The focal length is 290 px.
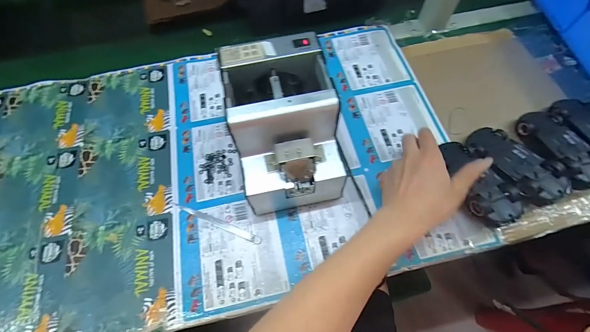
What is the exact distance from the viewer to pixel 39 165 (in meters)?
0.448

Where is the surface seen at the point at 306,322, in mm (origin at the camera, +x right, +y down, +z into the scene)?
(10, 144, 261)

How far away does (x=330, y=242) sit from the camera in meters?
0.385

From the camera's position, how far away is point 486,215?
0.361 m

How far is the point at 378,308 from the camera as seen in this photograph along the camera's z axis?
0.547 meters

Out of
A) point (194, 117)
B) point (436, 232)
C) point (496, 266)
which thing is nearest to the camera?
point (436, 232)

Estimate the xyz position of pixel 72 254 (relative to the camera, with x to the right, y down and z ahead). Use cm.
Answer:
(-30.2, 12.0, 38.8)

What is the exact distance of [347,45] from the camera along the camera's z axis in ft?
1.822

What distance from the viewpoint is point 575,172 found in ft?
1.275

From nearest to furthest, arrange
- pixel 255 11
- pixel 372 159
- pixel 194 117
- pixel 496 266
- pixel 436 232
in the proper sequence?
pixel 436 232
pixel 372 159
pixel 194 117
pixel 255 11
pixel 496 266

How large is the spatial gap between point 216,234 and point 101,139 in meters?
0.260

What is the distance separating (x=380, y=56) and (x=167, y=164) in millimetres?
426

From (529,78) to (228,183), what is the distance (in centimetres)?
55.6

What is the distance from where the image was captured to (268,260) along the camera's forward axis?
0.379 m

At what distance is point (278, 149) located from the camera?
1.089ft

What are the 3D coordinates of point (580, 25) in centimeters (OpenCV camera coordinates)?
(51.7, -25.4, 51.7)

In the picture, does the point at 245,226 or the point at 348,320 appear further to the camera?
the point at 245,226

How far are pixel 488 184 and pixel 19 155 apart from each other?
71.0 centimetres

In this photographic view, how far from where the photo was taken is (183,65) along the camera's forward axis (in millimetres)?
535

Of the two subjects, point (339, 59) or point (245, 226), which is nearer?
point (245, 226)

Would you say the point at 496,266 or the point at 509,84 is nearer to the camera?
the point at 509,84

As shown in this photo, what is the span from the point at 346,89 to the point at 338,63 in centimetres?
6.3

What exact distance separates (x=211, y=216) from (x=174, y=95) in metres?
0.241
